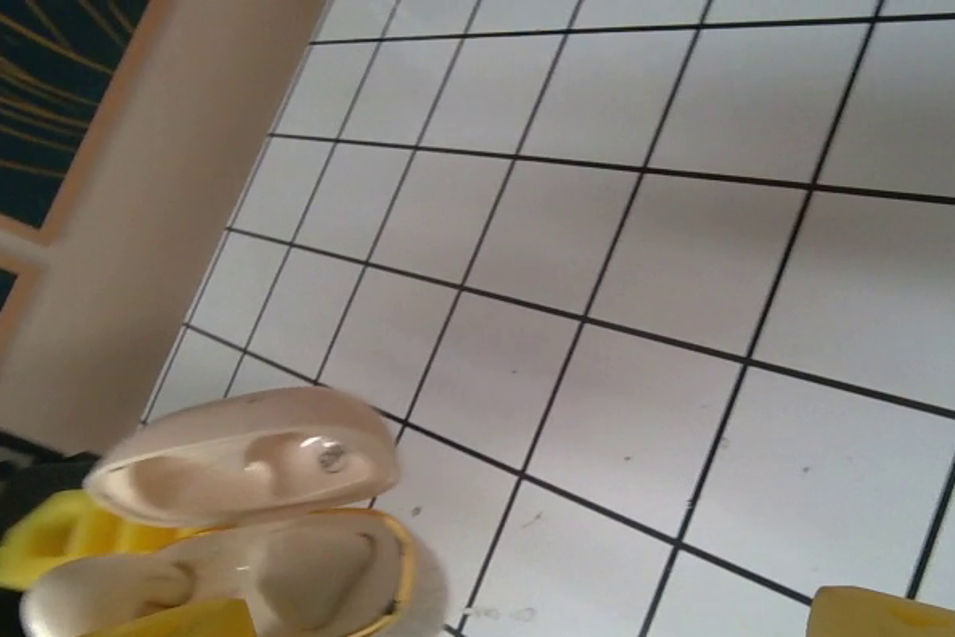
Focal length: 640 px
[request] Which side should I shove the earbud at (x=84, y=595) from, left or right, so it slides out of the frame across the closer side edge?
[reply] right
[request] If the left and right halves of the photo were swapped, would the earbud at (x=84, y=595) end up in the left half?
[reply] no
